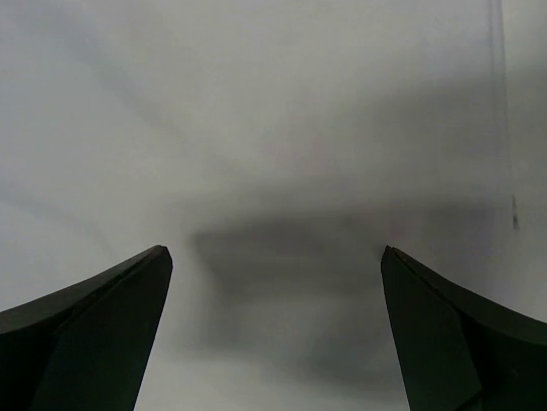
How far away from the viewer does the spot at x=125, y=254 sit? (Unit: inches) I'd say 7.2 in.
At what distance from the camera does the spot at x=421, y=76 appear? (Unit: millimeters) I'd estimate 135 mm.
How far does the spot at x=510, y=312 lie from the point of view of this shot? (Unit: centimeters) That's 8.5 cm.
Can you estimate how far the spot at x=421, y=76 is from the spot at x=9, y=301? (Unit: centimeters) Around 22.1 cm.
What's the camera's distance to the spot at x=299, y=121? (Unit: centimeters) That's 14.8 cm.
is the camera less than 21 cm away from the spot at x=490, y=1 Yes
